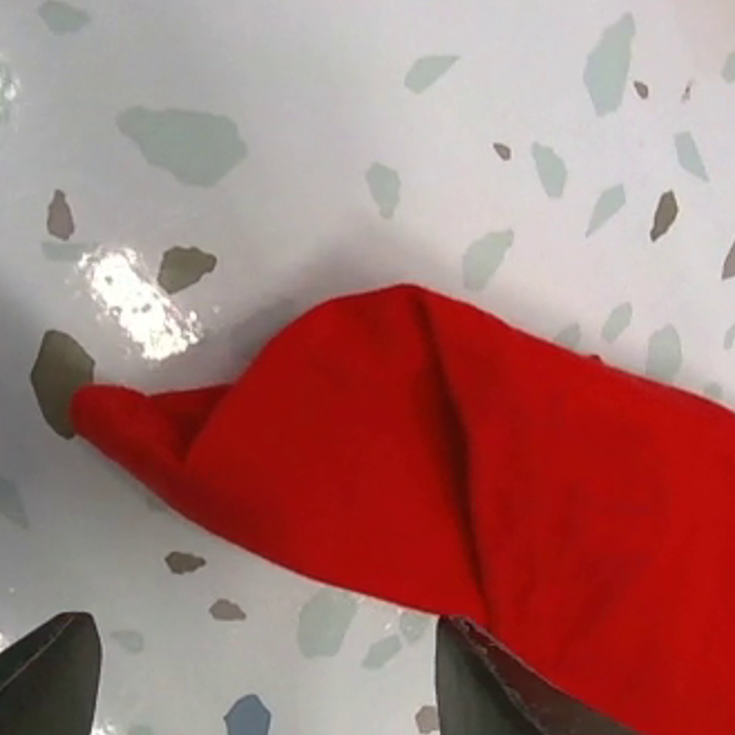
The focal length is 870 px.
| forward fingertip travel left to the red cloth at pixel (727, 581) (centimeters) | 6 |
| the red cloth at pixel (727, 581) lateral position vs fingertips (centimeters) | 13 to the right |
